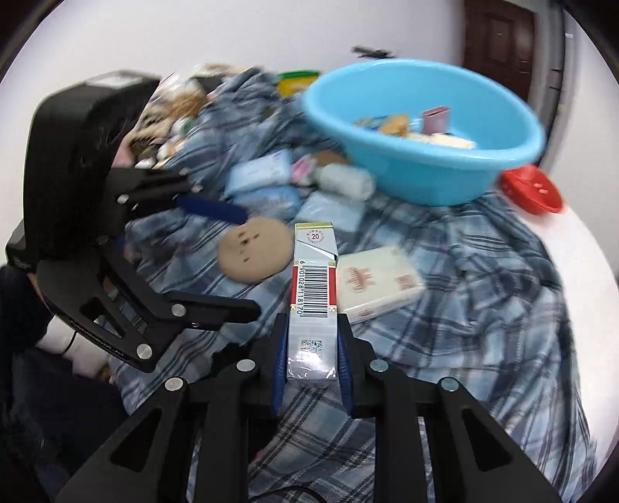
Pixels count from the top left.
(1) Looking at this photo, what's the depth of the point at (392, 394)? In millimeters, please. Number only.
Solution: 63
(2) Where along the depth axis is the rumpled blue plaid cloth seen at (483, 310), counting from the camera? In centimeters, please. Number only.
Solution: 16.5
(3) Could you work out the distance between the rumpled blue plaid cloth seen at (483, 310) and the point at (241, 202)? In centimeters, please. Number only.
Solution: 27.3
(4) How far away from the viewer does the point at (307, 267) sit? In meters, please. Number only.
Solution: 0.123
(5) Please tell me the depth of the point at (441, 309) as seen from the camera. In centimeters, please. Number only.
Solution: 17.3
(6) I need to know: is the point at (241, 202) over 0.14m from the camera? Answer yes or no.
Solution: yes
